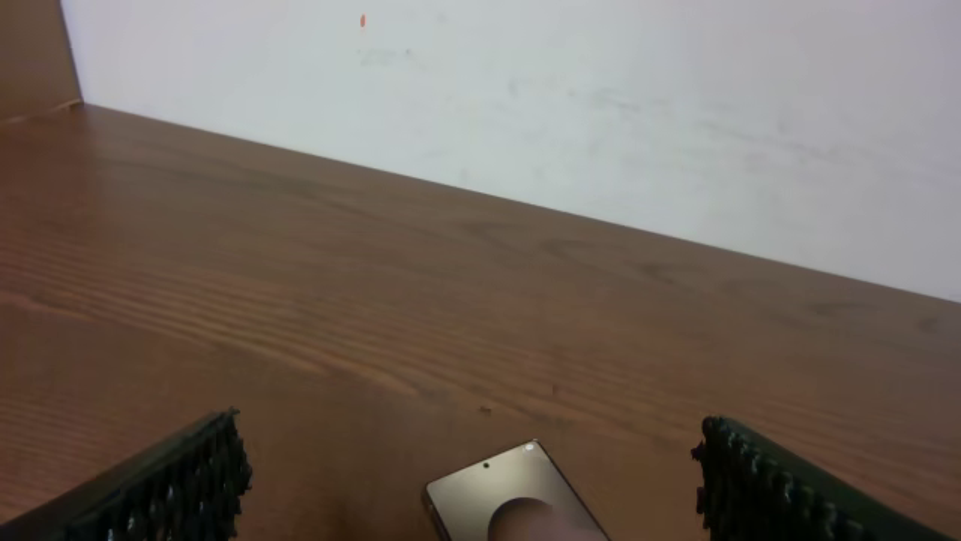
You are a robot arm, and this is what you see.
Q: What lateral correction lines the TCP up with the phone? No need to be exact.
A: right by 1 centimeter
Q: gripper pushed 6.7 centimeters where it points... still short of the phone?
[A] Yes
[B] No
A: A
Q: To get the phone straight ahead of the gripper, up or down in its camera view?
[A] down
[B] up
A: A
